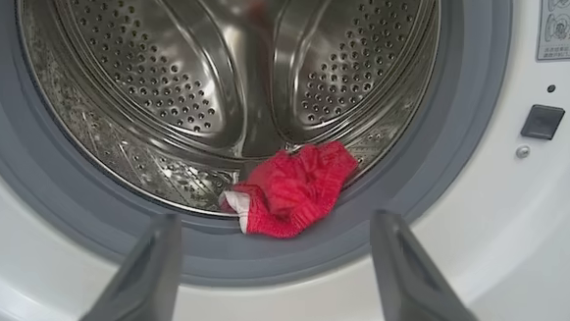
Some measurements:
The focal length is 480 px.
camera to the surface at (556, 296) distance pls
36.3 centimetres.
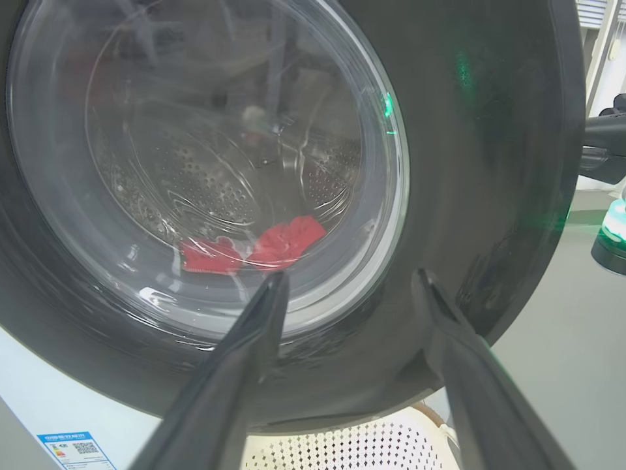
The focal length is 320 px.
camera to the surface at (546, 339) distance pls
69.7 centimetres.
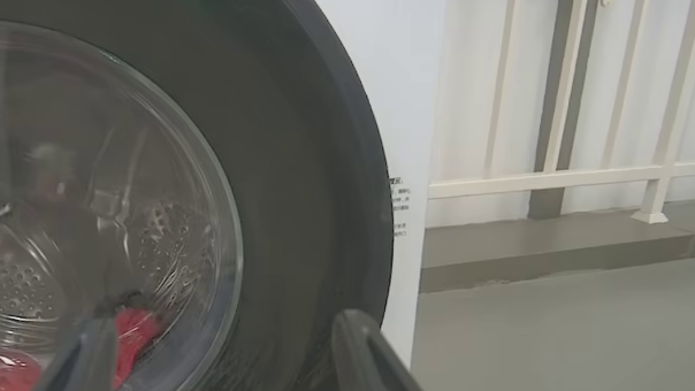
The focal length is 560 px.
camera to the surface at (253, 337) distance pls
38.2 centimetres.
